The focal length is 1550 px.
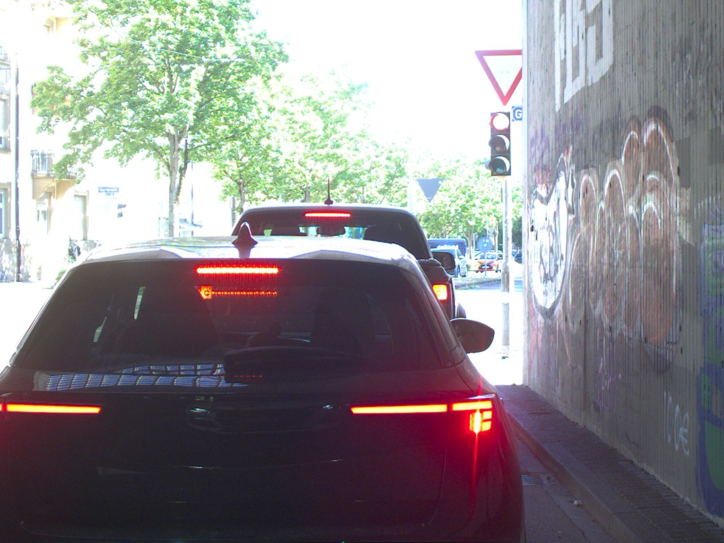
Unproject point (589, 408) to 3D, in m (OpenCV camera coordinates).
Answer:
(1.80, 1.07, 12.24)

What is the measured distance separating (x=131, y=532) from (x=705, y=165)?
4802mm

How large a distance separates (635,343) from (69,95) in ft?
159

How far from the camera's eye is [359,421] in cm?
427

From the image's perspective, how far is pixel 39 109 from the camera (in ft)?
201

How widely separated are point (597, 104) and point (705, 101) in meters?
3.69

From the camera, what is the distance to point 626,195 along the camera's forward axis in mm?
10634

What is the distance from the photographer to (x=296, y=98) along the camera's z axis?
223 ft

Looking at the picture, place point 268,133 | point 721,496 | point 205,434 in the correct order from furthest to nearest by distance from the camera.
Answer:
point 268,133
point 721,496
point 205,434

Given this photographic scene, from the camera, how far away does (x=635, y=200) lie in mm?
10330

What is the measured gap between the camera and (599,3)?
11.7m

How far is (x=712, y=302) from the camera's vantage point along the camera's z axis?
811 centimetres

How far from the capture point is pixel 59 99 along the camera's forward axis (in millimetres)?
55949

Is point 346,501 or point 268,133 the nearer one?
point 346,501

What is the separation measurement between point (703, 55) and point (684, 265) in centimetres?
124

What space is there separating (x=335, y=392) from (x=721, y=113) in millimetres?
4131

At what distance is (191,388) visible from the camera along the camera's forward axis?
4417mm

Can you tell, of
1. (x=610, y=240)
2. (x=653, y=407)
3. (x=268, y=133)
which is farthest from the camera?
(x=268, y=133)

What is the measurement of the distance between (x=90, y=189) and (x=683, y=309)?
59.5m

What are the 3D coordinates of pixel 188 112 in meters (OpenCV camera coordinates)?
(-6.04, -5.49, 53.92)

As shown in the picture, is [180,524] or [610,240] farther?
[610,240]

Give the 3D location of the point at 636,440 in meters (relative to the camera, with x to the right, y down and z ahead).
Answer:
(1.83, 1.12, 10.32)

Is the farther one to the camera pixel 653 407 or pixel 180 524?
pixel 653 407
